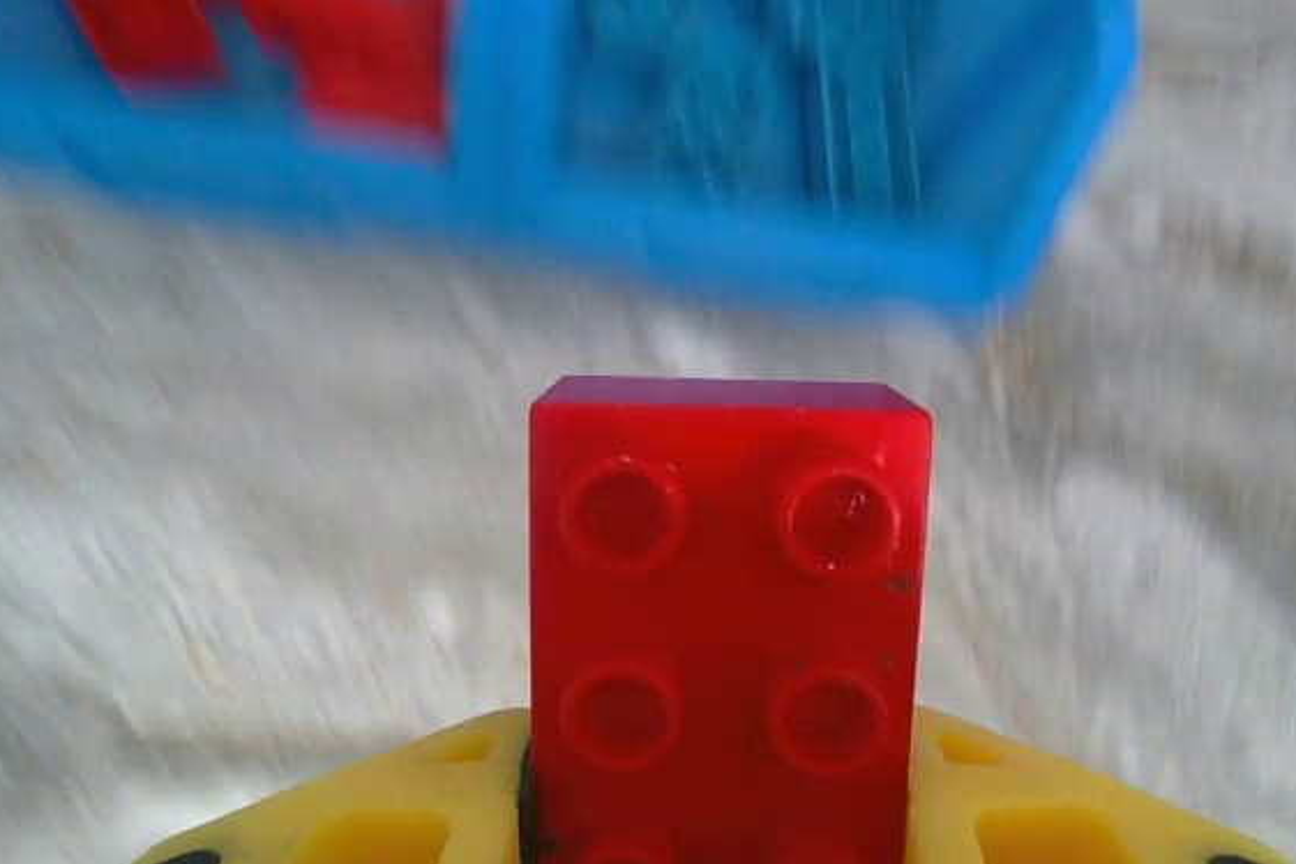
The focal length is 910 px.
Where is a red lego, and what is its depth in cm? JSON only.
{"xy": [727, 531], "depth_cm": 6.8}
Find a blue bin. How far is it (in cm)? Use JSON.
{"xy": [764, 86], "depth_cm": 30.5}
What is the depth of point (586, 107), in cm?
31.1
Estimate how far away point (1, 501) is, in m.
0.25
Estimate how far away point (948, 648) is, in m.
0.29
